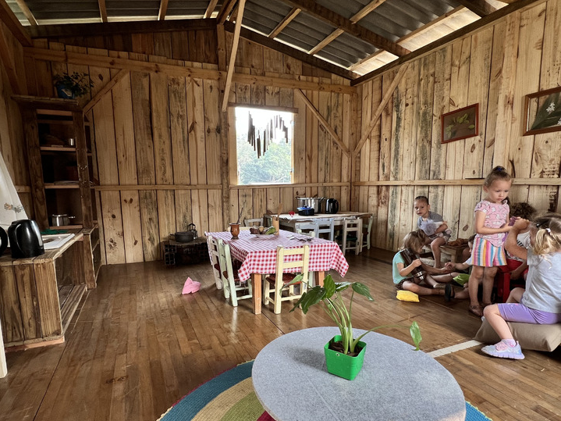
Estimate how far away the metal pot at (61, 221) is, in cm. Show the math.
Edge pixels: (51, 220), (74, 219)
Real size: about 28.6 cm
Apparent size = sqrt((74 - 51)^2 + (220 - 219)^2) = 23 px
Focal length: about 310 px
Depth = focal length * real size / apparent size = 310 * 28.6 / 23 = 385.5 cm
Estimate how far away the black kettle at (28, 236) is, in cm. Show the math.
Edge pixels: (26, 219), (26, 258)
Real size: about 29.1 cm
Apparent size = 258 - 219 = 39 px
Depth = focal length * real size / apparent size = 310 * 29.1 / 39 = 231.3 cm
